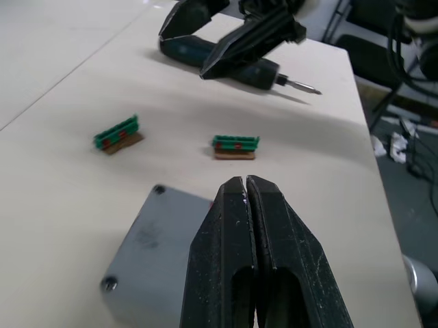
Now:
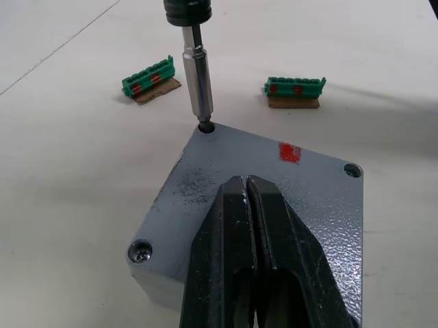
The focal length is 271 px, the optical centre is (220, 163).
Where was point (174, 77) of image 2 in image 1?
[138, 132]
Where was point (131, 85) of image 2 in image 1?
[102, 141]
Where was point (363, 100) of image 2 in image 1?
[290, 152]
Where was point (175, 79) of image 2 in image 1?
[139, 134]
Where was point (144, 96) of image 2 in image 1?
[112, 148]
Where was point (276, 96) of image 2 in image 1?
[221, 149]
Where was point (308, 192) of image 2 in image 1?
hidden
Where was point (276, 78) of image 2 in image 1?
[220, 136]
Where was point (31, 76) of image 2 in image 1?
[12, 127]
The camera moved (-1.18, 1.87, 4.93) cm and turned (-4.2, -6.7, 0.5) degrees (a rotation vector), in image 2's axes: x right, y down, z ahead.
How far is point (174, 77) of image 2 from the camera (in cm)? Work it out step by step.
Same point in image 1: (138, 132)
Lens distortion: small
Corrected for the turn = (138, 132) rotated by (4.2, 6.7, -0.5) degrees = (171, 113)
Disparity in y = 113 - 77 = 36 px
Pixels from centre = 113 - 163 = -50 px
Depth = (focal length * move down - pixels from centre * move ahead) / disparity = (271 * 1.87 - (-50) * 4.93) / 36 = (506.77 - (-246.5)) / 36 = 753.27 / 36 = 20.9 cm
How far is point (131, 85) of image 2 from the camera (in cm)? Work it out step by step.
Same point in image 1: (102, 141)
Lens distortion: small
Corrected for the turn = (102, 141) rotated by (4.2, 6.7, -0.5) degrees = (137, 123)
Disparity in y = 123 - 85 = 38 px
Pixels from centre = 123 - 163 = -40 px
Depth = (focal length * move down - pixels from centre * move ahead) / disparity = (271 * 1.87 - (-40) * 4.93) / 38 = (506.77 - (-197.2)) / 38 = 703.97 / 38 = 18.5 cm
